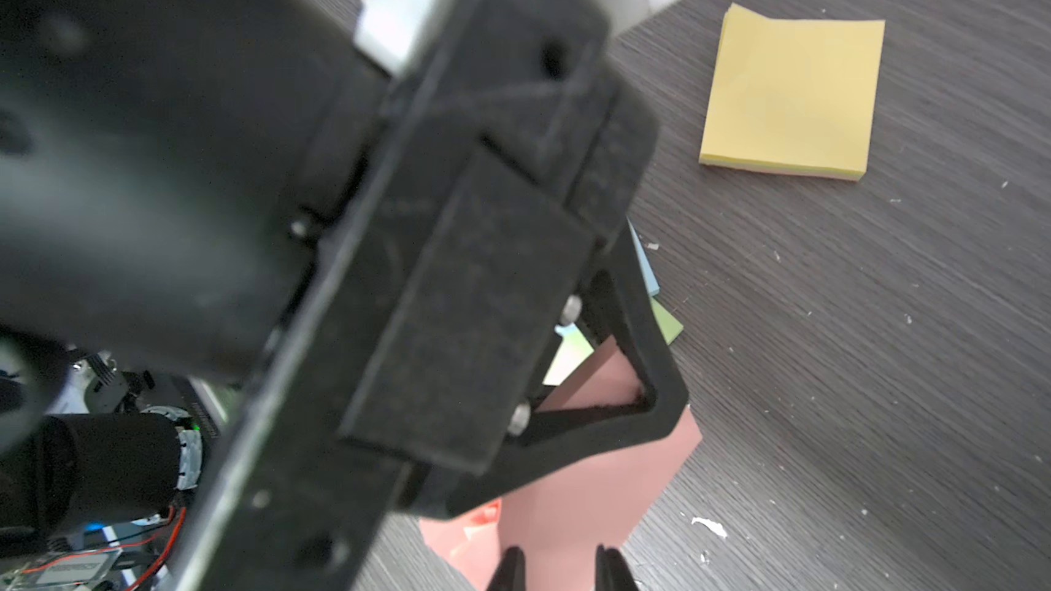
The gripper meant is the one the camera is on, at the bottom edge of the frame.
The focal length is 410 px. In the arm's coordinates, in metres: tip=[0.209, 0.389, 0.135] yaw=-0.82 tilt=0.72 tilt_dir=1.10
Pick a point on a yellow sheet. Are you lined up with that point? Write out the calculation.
Yellow sheet: pixel (791, 104)
Where the gripper would land if lowered straight down: (587, 547)
Gap right in the picture ~ 0.083 m
Gap up in the picture ~ 0.174 m
Picture right, in the arm's axes = (cos(yaw), sin(yaw)) = (cos(-0.82), sin(-0.82)) = (0.682, -0.731)
Picture up, in the arm's axes = (-sin(yaw), cos(yaw)) = (0.731, 0.682)
Move = gap right * picture right + gap up * picture up = 0.083 * (0.682, -0.731) + 0.174 * (0.731, 0.682) = (0.184, 0.058) m
Goal = tip + move = (0.209, 0.389) + (0.184, 0.058) = (0.393, 0.447) m
Distance to move = sqrt(0.184**2 + 0.058**2) = 0.193 m
Lined up (within 0.02 m)? 0.193 >= 0.02, so no
